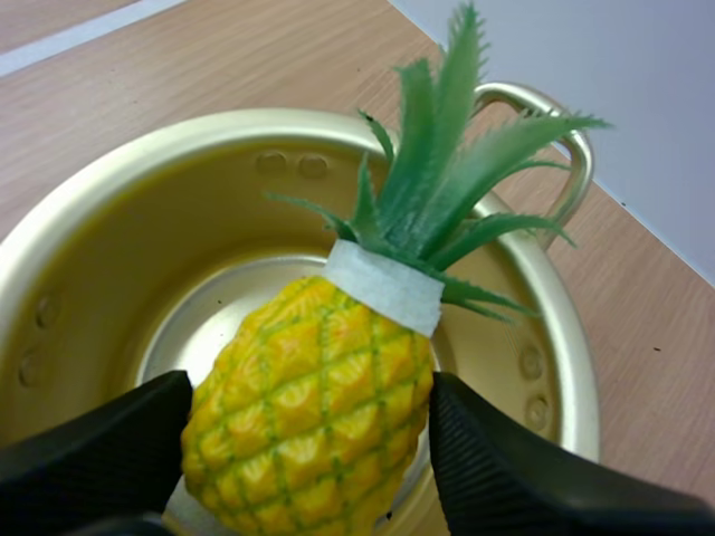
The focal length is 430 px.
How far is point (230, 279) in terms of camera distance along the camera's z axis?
0.187m

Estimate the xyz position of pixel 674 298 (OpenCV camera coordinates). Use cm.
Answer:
(16.8, 1.4, 23.0)

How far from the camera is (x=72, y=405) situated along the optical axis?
0.441 feet

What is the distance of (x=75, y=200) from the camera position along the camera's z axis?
115 mm

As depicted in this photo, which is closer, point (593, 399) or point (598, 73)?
point (593, 399)

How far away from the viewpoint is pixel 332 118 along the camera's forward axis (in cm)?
13.9

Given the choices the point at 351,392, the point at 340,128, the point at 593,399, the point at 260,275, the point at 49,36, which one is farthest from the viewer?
the point at 49,36

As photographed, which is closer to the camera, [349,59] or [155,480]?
[155,480]

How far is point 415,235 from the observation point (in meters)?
0.099

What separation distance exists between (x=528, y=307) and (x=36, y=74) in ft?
0.828

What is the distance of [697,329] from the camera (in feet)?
0.737

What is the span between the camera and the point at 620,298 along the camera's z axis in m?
0.224

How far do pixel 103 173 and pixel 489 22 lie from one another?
234mm

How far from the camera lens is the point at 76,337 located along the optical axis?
0.132 metres

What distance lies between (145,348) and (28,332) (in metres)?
0.061

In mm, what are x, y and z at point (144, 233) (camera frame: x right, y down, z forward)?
(-71, -13, 141)

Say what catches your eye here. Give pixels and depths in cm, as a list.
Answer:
- open gold pot [135, 146]: 12.4 cm
- yellow toy pineapple [314, 403]: 8.6 cm
